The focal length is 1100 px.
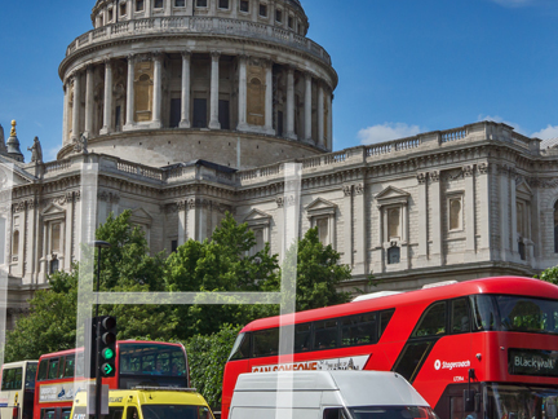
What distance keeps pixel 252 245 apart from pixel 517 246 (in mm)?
14392

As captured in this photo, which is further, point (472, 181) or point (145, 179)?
point (145, 179)

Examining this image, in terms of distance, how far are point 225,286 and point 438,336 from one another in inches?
1217

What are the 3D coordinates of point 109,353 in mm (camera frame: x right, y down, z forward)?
(-3195, 2704, 20988)

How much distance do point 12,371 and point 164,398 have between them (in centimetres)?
1679

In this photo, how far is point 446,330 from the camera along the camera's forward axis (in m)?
22.4

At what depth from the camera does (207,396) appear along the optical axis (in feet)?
150

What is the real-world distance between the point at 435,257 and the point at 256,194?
48.8 ft

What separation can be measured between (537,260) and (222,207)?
2067 centimetres

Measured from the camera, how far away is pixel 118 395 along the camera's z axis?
25793mm

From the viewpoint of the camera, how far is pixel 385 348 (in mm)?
24225

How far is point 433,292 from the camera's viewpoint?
23.2 metres

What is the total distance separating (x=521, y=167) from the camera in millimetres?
60571

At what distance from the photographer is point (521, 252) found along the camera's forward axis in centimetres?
5998

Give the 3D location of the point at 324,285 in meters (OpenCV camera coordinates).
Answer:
(2.23, 3.66, 53.63)

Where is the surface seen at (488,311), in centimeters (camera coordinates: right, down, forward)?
(406, 196, 2133)

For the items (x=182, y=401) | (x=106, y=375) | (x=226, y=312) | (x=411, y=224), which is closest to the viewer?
(x=106, y=375)

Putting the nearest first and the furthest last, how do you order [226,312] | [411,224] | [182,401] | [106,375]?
[106,375] → [182,401] → [226,312] → [411,224]

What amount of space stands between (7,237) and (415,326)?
52.3 m

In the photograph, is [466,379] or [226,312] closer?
[466,379]

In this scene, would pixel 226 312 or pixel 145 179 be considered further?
pixel 145 179

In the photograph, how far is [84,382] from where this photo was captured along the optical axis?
3221cm

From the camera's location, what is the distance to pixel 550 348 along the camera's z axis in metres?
21.4
